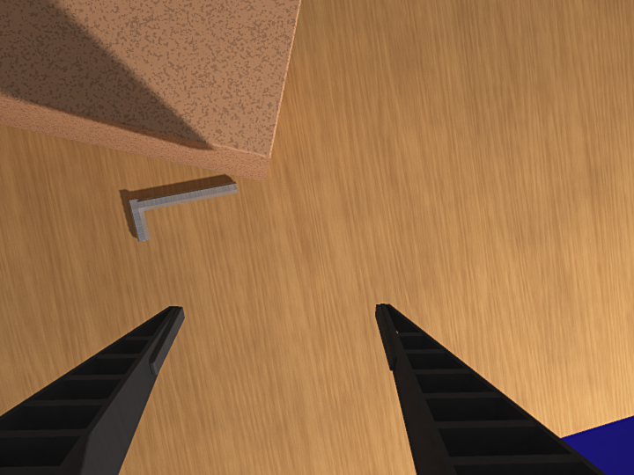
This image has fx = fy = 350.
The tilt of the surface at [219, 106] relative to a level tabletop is 0°.
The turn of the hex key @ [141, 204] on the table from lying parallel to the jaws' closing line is 12°.
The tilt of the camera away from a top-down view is 10°.
